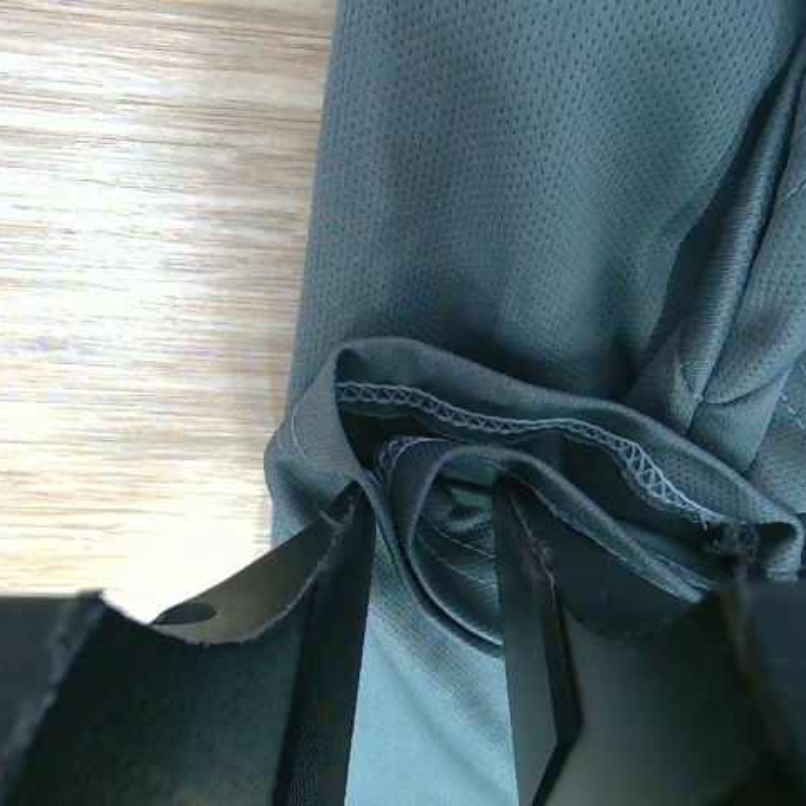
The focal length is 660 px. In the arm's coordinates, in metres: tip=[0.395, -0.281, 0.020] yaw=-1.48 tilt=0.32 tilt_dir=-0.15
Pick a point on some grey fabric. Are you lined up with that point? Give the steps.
Grey fabric: at (647, 261)
Going straight down, the gripper lands at: (438, 487)
Error right in the image ~ 0.038 m
Error up in the image ~ 0.054 m
Image right, in the arm's axes = (cos(yaw), sin(yaw)) = (cos(-1.48), sin(-1.48)) = (0.091, -0.996)
Image up, in the arm's axes = (-sin(yaw), cos(yaw)) = (0.996, 0.091)
Move = error right * image right + error up * image up = 0.038 * (0.091, -0.996) + 0.054 * (0.996, 0.091) = (0.057, -0.033) m
Goal = tip + move = (0.395, -0.281) + (0.057, -0.033) = (0.452, -0.314) m
Distance to move = sqrt(0.057**2 + (-0.033)**2) = 0.066 m
Lined up (within 0.02 m)? 0.066 >= 0.02, so no
